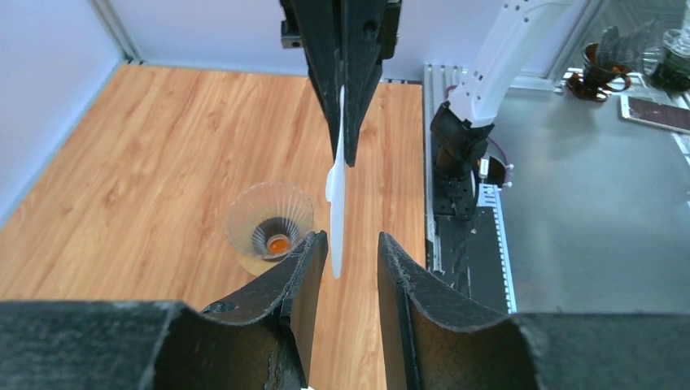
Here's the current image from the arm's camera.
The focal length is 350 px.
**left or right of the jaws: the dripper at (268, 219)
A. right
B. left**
B

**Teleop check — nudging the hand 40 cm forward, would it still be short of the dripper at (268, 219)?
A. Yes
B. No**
B

